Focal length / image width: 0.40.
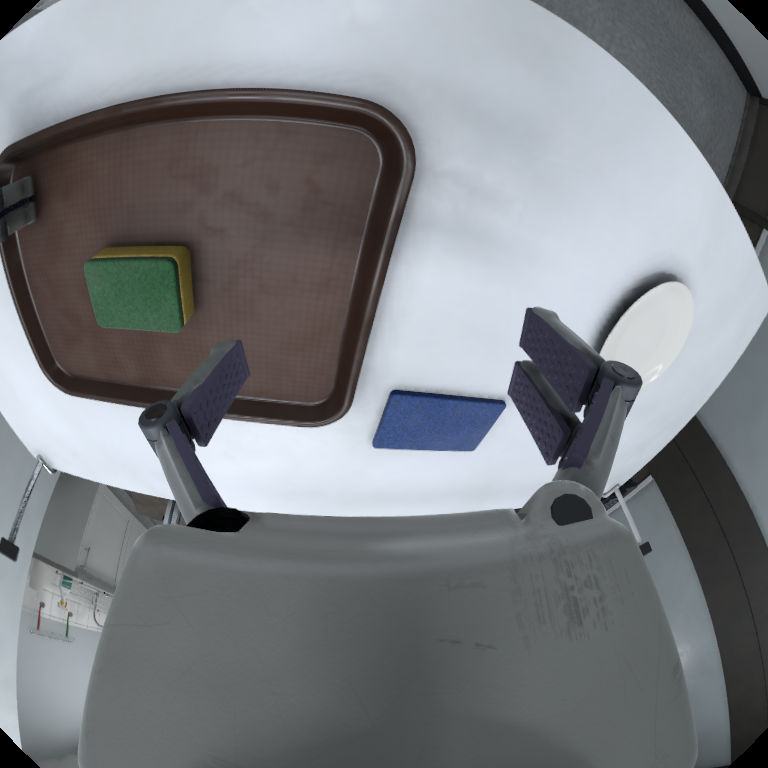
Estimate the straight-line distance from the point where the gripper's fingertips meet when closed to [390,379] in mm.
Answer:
192

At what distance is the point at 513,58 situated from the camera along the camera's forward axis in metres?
0.118

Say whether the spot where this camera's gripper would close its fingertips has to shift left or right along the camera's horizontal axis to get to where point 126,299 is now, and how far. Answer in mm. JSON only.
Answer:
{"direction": "left", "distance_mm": 204}

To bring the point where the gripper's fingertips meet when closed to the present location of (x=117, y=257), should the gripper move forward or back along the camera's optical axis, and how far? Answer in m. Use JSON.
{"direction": "forward", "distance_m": 0.031}

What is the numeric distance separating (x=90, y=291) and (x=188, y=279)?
0.310ft

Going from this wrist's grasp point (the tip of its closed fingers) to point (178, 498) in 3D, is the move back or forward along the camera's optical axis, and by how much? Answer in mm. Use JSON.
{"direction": "back", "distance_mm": 67}

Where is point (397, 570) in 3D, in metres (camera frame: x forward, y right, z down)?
(0.033, 0.002, 0.023)

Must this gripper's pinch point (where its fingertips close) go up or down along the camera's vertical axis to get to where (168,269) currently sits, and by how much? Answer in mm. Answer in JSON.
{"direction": "up", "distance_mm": 69}

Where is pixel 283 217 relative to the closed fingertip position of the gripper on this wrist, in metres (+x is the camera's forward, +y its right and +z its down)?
(0.065, -0.072, -0.108)

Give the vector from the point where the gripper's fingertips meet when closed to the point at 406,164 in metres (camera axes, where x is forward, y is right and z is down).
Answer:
(0.034, 0.015, -0.127)

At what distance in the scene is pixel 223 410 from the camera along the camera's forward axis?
109 millimetres

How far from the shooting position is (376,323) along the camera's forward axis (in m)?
0.273

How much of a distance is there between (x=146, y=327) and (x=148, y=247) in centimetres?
6.6

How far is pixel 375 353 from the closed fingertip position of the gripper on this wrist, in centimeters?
16.7

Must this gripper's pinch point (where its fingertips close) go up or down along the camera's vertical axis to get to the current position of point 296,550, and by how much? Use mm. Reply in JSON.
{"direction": "down", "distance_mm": 35}

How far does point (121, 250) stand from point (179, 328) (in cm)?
8.8

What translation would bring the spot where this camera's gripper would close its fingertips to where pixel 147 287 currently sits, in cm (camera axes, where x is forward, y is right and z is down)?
(5.0, -17.8, -6.0)

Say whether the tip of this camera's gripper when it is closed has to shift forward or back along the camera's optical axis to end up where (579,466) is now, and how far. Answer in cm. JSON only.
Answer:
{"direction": "back", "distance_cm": 7.8}

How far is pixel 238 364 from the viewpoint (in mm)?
122

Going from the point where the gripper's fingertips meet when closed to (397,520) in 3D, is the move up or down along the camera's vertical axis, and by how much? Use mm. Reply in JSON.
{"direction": "down", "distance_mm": 34}
